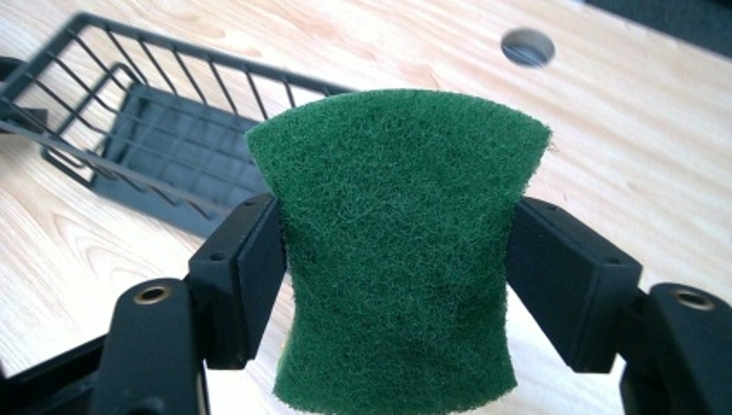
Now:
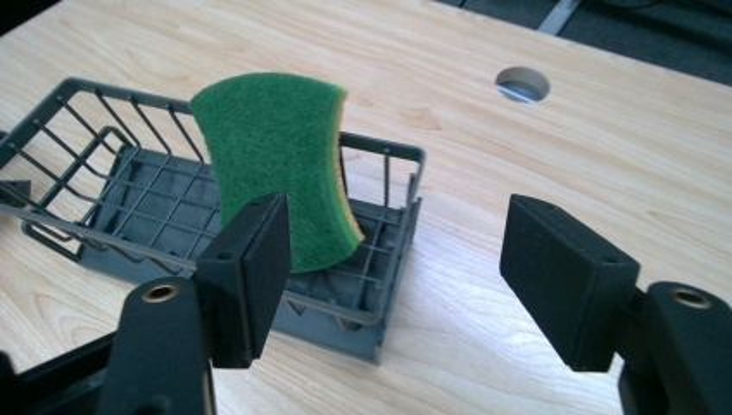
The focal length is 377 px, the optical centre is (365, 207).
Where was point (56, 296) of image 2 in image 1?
[71, 218]
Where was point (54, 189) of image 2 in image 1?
[67, 118]
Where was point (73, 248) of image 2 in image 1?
[86, 175]
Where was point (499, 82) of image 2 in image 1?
[506, 43]
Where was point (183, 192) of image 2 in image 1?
[187, 131]
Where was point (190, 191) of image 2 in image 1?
[194, 130]
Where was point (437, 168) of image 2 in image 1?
hidden
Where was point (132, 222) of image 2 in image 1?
[139, 155]
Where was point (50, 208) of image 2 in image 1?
[65, 137]
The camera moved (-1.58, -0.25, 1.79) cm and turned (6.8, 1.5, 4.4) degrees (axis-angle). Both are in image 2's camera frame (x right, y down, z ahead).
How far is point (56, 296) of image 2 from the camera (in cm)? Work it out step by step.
Match in image 1: (71, 218)
Lens distortion: small
Without the rotation = (71, 218) rotated by (-6.8, -1.5, -4.4) degrees = (54, 288)
Disparity in y = 288 - 296 = -8 px, too small to triangulate
Estimated depth ≈ 26.6 cm
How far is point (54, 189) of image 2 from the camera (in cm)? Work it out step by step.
Match in image 1: (67, 118)
Lens distortion: small
Without the rotation = (67, 118) rotated by (-6.8, -1.5, -4.4) degrees = (52, 186)
Disparity in y = 186 - 189 = -3 px, too small to triangulate
Estimated depth ≈ 24.0 cm
